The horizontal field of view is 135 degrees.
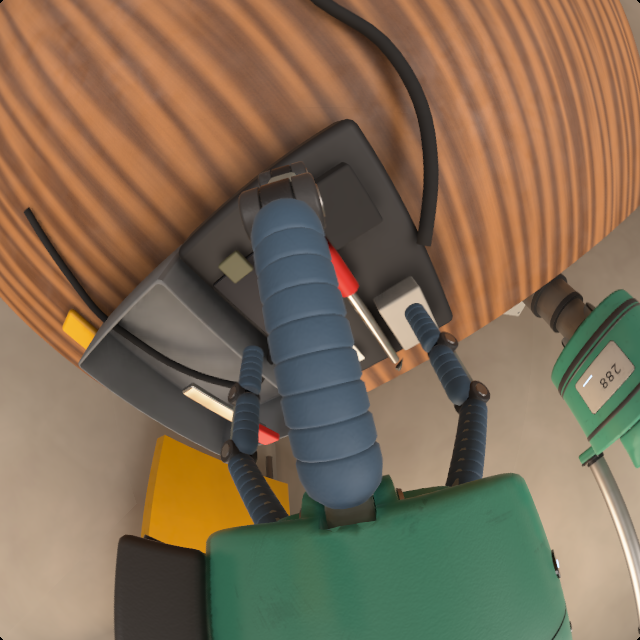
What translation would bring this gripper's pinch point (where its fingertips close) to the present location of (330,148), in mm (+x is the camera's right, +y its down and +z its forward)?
(8, -123, 18)

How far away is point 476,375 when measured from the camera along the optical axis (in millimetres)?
1313

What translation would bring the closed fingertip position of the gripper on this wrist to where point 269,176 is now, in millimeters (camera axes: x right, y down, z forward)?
(-19, -34, -87)

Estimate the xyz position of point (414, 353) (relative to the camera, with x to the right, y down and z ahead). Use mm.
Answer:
(163, 58, 447)

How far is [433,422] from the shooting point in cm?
130.6

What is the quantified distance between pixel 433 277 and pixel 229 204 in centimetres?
22.7

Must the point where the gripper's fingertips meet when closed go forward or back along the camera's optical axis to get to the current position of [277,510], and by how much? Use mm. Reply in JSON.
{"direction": "back", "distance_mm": 79}

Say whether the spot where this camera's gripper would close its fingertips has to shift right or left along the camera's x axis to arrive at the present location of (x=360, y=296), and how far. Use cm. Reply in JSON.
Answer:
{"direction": "right", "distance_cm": 4.3}

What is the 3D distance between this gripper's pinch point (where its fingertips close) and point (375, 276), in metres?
0.120

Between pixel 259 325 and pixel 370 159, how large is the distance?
0.665 ft

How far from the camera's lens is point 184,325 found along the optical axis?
1.142 ft

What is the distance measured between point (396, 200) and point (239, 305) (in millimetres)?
188

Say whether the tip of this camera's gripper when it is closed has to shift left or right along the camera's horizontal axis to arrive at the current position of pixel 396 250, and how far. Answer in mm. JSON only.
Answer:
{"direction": "right", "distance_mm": 76}

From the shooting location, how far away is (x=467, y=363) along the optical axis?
1392 mm

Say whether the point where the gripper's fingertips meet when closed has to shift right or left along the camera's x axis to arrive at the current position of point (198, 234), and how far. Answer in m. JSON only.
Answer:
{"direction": "left", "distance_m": 0.114}

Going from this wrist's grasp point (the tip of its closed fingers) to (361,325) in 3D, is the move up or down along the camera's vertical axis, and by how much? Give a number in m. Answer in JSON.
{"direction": "down", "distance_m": 0.025}

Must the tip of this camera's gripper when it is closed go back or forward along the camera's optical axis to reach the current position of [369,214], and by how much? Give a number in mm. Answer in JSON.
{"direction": "forward", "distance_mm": 37}

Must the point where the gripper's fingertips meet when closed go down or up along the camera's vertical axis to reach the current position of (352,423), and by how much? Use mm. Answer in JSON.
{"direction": "down", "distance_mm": 35}

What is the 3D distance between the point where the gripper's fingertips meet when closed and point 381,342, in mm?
165

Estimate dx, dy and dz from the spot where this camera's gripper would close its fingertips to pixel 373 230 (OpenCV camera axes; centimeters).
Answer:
(5.0, -6.6, 6.9)
